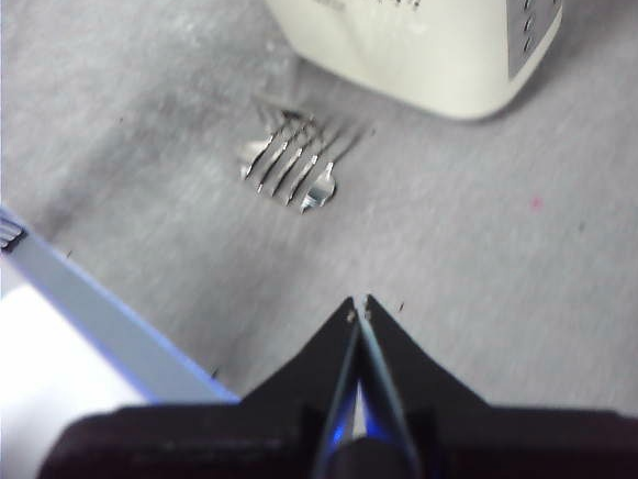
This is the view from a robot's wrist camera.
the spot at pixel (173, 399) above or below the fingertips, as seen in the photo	Below.
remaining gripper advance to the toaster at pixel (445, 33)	24.6 cm.
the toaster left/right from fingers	Right 5.6 cm.
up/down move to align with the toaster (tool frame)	Up 6.4 cm.
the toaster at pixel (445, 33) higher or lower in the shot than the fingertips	Higher.
